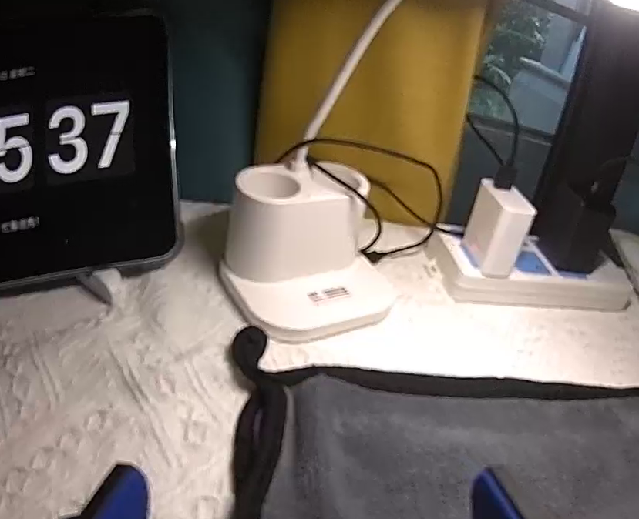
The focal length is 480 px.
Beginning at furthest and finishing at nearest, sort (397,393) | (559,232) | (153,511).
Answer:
(559,232) > (397,393) > (153,511)

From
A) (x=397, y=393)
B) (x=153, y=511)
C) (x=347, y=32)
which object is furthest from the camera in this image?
(x=347, y=32)

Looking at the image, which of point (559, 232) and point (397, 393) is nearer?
point (397, 393)

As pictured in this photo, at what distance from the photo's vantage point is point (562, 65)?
2164mm

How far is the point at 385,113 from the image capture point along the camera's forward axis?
12.56 inches

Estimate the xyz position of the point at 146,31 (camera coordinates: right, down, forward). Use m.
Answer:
(-0.114, -0.162, 0.284)

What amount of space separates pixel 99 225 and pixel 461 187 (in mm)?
295

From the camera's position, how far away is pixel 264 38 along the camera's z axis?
1.027 feet

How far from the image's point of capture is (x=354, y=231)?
0.316m

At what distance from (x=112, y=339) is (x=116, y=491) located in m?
0.175

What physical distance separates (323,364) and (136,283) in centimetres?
13.5

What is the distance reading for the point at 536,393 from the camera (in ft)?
0.842

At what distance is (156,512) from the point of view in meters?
0.169

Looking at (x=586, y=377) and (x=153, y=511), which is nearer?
(x=153, y=511)

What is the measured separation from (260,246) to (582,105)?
40.9 centimetres

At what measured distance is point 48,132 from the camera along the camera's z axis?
0.263m

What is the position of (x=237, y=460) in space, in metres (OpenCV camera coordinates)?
(-0.038, 0.090, 0.198)

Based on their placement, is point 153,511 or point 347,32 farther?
point 347,32

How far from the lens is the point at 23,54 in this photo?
0.250 metres

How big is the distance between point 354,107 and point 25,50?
229mm

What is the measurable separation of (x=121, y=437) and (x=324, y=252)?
0.171 m

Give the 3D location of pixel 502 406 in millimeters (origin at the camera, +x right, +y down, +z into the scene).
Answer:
(103, 79, 241)

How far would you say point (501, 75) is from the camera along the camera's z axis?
240.2 cm
